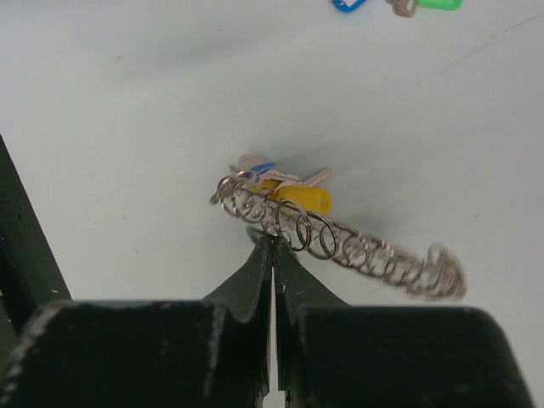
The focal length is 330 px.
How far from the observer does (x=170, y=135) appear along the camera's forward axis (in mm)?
256

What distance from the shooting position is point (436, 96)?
0.291 metres

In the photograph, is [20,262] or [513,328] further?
[513,328]

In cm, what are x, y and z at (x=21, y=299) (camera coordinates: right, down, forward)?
(-18.8, 6.9, 24.3)

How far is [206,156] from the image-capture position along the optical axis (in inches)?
10.25

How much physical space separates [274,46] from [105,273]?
0.728 feet

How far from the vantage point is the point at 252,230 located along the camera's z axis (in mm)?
268

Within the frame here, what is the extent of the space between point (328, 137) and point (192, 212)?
0.126 meters

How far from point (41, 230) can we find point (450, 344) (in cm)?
28.7

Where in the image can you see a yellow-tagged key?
[308,199]

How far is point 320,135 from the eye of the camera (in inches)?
10.80

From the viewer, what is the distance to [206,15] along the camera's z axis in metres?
0.258

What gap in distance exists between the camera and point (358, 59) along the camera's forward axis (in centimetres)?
27.8

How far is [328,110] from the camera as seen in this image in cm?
27.5

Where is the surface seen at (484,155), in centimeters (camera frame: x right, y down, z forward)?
(18.9, -4.6, 29.9)

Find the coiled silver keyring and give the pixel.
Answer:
(365, 253)

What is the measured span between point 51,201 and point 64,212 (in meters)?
0.012

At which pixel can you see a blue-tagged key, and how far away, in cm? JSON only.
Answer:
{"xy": [259, 169], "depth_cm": 26.2}

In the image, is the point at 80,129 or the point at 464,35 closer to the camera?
the point at 80,129

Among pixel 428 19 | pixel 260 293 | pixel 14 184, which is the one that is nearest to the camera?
pixel 260 293
